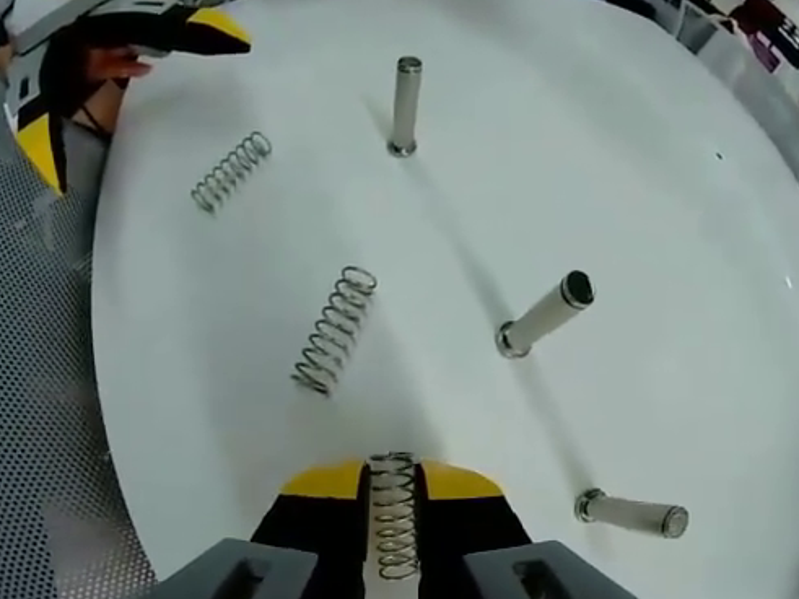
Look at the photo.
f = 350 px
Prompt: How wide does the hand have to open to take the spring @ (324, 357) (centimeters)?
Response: It's about 1.8 cm across.

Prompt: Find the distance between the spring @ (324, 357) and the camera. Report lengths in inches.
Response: Close to 5.5 in.

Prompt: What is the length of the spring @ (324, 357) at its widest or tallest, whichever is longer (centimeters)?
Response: Estimated 5.6 cm.

